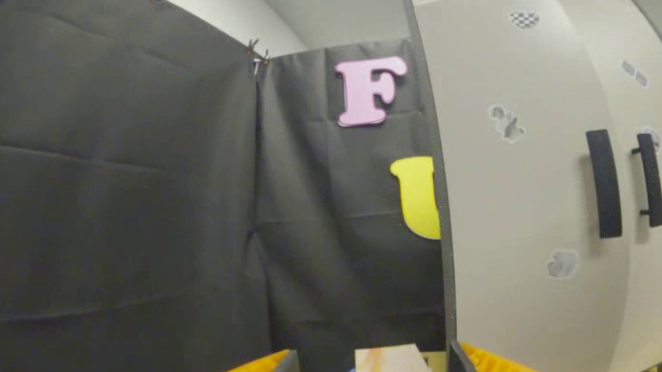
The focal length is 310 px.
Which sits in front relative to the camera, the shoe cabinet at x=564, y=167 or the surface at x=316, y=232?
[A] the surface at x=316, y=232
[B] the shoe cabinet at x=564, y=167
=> [B]
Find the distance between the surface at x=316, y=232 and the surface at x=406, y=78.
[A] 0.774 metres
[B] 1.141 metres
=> [A]
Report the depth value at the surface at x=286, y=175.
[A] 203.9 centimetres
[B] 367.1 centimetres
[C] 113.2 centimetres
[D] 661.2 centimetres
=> [C]
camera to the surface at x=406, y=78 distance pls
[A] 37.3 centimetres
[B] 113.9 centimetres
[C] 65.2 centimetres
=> [B]
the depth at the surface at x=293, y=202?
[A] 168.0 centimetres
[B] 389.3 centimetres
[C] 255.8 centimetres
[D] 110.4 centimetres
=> [D]
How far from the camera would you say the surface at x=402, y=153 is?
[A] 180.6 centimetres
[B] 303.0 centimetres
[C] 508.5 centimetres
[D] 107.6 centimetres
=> [D]
